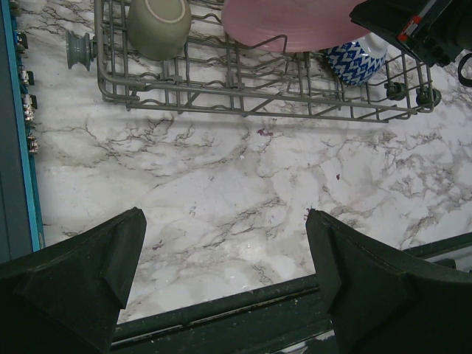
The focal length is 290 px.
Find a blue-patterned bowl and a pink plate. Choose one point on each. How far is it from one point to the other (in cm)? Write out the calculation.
Blue-patterned bowl: at (355, 60), depth ≈ 42.7 cm
Pink plate: at (315, 25), depth ≈ 36.6 cm
Offset across the image ≈ 7.8 cm
Depth offset = 42.7 - 36.6 = 6.1 cm
Distance = sqrt(offset across the image^2 + depth offset^2) = sqrt(7.8^2 + 6.1^2) = 9.9 cm
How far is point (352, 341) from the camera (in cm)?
9.7
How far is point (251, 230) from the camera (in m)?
0.384
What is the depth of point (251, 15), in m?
0.330
